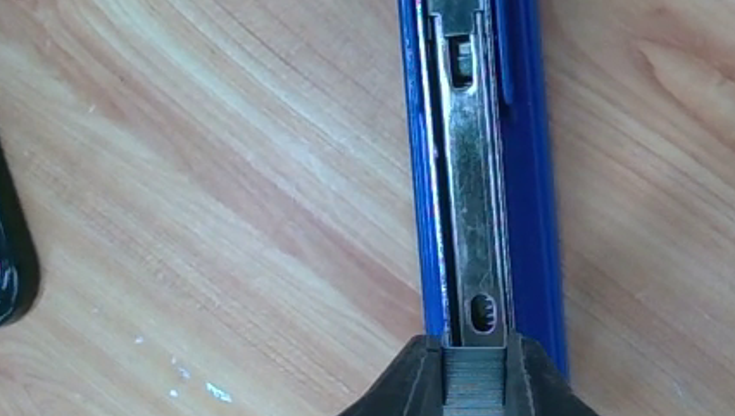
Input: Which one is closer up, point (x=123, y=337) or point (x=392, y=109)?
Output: point (x=392, y=109)
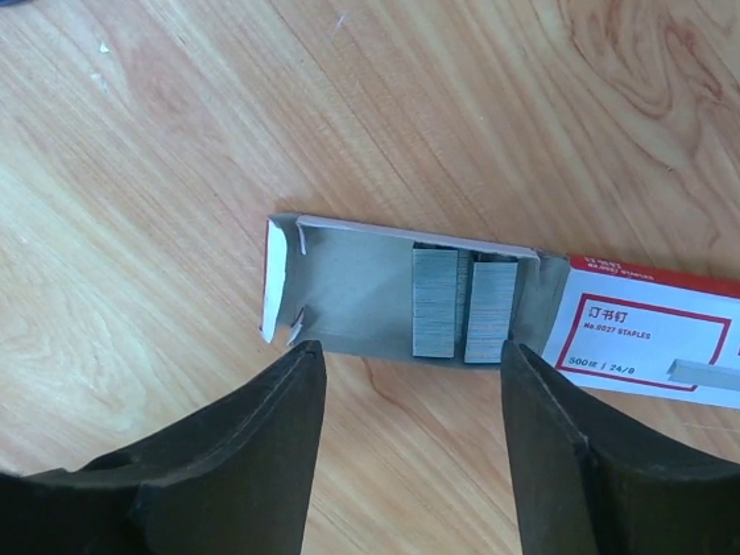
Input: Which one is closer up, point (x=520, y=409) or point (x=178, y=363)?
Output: point (x=520, y=409)
